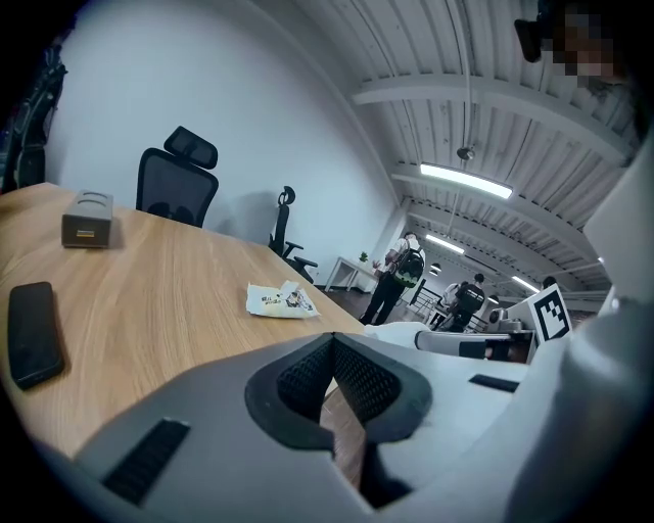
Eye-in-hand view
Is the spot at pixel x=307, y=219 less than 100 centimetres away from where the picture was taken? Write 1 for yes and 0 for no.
0
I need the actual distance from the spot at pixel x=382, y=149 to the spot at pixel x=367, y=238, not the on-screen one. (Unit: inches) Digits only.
74.3
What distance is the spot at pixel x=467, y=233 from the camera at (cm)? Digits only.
320.6
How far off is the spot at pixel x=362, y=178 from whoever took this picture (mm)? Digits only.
2493
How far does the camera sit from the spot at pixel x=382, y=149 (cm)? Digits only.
234.3
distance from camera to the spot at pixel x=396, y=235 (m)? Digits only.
4.042
